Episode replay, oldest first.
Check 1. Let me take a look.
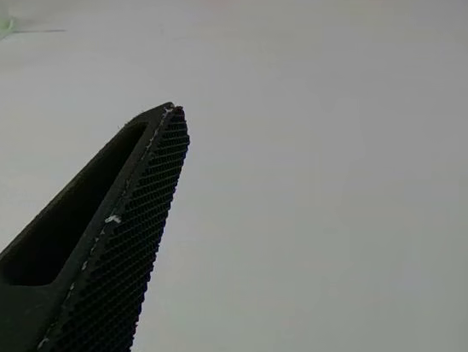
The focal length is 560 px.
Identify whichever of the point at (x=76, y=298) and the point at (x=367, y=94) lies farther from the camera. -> the point at (x=367, y=94)
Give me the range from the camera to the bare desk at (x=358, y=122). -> 13.4 inches
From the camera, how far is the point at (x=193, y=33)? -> 18.3 inches
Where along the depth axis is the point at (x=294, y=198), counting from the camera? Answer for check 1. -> 11.8 inches
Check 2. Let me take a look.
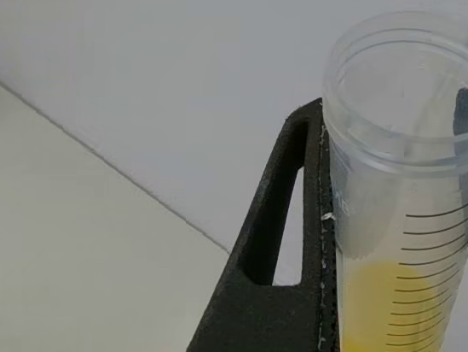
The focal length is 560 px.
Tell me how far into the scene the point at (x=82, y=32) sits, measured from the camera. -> 18.0 inches
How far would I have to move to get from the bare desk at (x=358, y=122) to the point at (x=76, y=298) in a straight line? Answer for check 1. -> 11.1 inches
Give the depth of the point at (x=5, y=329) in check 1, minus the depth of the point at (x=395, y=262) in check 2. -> -1.2 inches
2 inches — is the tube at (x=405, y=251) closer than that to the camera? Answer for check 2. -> nope
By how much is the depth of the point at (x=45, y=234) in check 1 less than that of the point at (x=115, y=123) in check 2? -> 15.8 inches
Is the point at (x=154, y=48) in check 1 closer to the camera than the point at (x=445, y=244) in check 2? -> nope
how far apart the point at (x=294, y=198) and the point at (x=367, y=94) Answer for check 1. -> 4.2 inches
